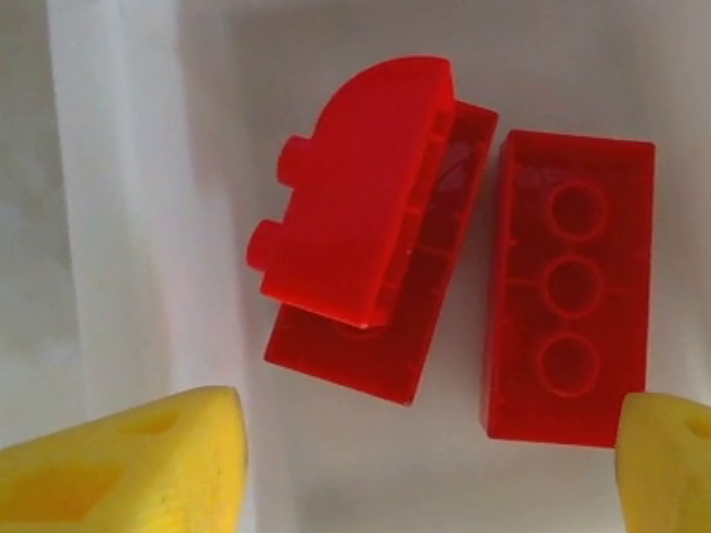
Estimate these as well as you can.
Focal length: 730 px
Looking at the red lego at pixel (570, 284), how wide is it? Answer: 0.032 m
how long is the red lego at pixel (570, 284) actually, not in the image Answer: 0.063 m
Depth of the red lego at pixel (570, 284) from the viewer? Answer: 0.153 m
